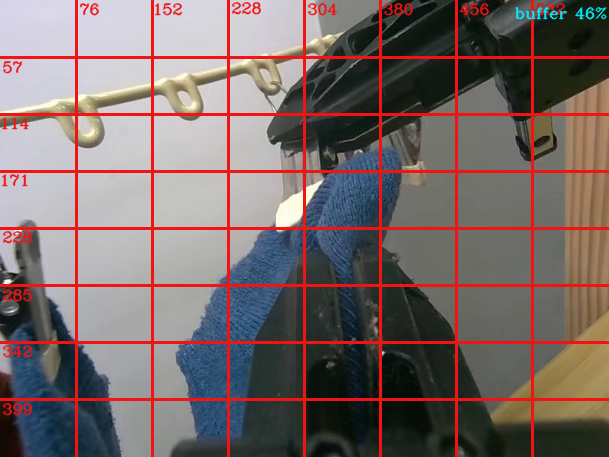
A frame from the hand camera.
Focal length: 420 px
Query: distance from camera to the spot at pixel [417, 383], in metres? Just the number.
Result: 0.060
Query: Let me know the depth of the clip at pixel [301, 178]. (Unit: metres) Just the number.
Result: 0.153
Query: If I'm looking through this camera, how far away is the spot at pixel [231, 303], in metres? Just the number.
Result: 0.136
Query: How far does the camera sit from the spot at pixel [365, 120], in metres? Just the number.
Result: 0.135
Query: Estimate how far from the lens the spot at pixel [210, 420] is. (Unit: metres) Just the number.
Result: 0.126
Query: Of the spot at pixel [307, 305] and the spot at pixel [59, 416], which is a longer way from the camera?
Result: spot at pixel [59, 416]
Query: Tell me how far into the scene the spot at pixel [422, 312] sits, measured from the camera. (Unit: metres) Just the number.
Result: 0.073
